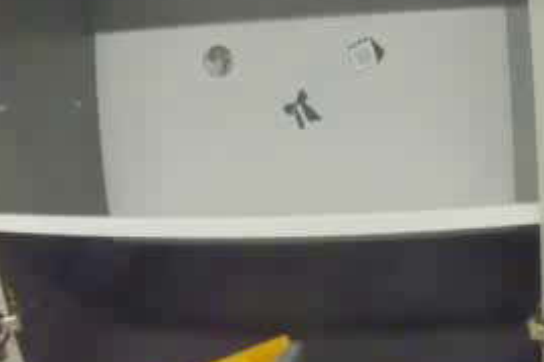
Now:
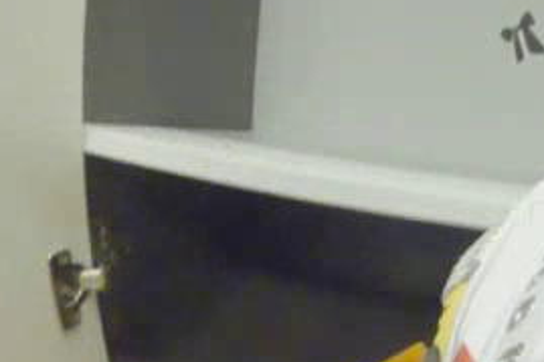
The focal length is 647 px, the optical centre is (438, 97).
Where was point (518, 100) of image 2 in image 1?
[305, 158]
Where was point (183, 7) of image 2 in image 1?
[39, 119]
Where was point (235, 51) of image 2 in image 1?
[85, 152]
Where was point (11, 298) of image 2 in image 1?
out of view
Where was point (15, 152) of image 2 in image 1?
out of view
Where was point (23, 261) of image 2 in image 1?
out of view
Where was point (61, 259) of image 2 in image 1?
out of view
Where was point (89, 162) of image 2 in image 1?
out of view
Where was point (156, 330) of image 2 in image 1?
out of view
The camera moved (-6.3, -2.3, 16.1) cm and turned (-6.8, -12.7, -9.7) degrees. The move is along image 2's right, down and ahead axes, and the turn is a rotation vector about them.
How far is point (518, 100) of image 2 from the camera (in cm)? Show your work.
In image 1: (305, 158)
Lens distortion: too large to triangulate
Depth by eye ≈ 57.3 cm
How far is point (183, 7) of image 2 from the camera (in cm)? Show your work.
In image 1: (39, 119)
Lens distortion: too large to triangulate
Depth by eye ≈ 46.6 cm
